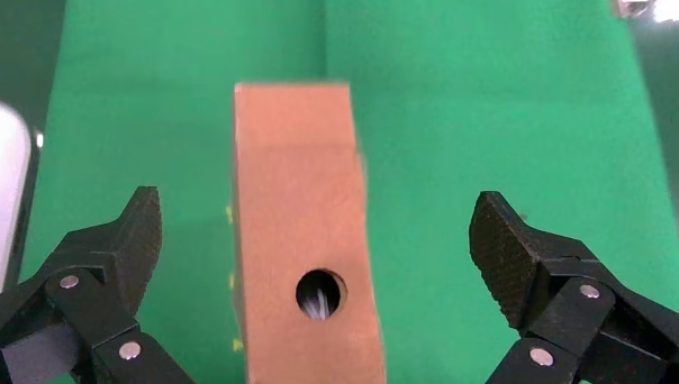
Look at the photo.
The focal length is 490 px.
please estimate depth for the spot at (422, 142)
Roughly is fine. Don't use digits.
Forty-eight centimetres.
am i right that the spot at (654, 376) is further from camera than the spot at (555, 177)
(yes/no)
No.
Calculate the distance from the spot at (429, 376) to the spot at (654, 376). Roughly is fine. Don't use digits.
Thirty-five centimetres.
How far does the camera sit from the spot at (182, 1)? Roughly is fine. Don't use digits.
Fifty-one centimetres.
